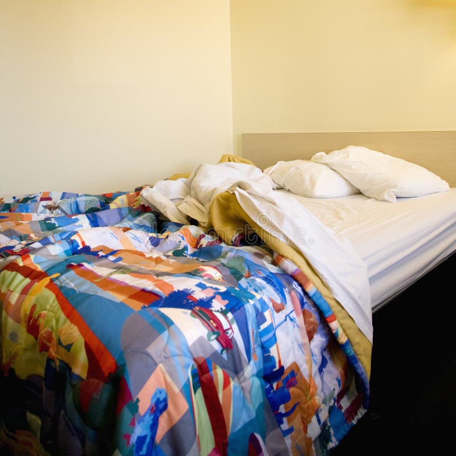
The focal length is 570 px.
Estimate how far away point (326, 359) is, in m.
2.810
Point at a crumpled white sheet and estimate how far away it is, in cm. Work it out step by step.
Pixel: (272, 222)
Opposite edges: (159, 180), (368, 283)
Size in pixels = sqrt((368 - 159)**2 + (283 - 180)**2) = 233 px
True size ~ 122.3 cm
Distance from the camera = focal length * true size / size in pixels = 570 * 122.3 / 233 = 299.2 cm
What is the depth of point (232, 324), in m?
2.402
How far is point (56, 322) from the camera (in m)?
2.365
